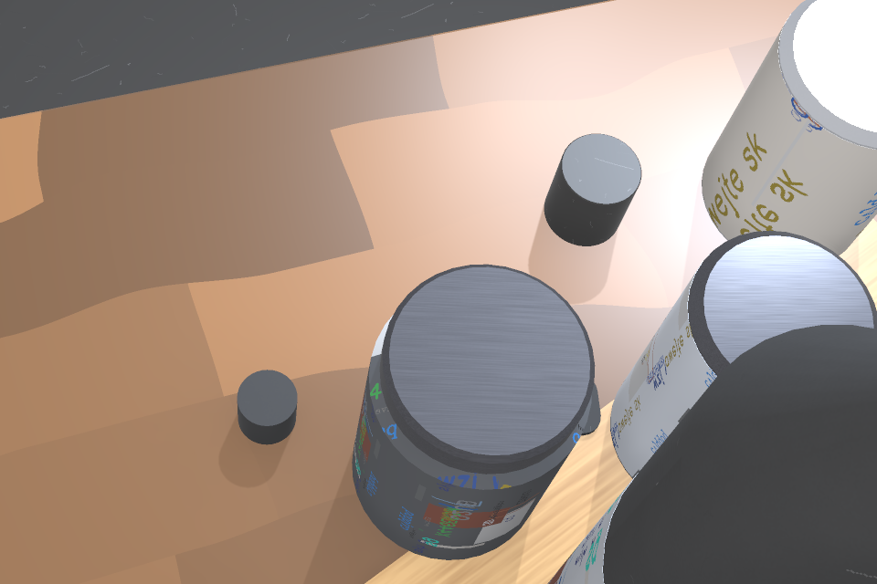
Please report the distance between the lens and the cap at <267, 407>. Report lengths in metres. Just the number.
0.530
is the jar at <470, 410> further away than 0.2 metres from cam
True or false?
true
Need depth of the cylinder at <592, 189> from the camera. Report lengths in metres. Just the number.
0.569
The spot at pixel <703, 342>: more than 0.84 metres from the lens or not? True or false?
false
Between the spot at pixel <228, 119> and the spot at pixel <499, 274>, what's closest to the camera?
spot at pixel <499, 274>
What distance separates the cap at <267, 407> from the cylinder at <592, 189> (metres)? Just the number.
0.161
Distance from camera: which is greater, the spot at pixel <825, 104> or the spot at pixel <395, 37>?
spot at pixel <395, 37>
distance camera the spot at pixel <865, 105>
Report lengths in metres. Just the number.
0.512
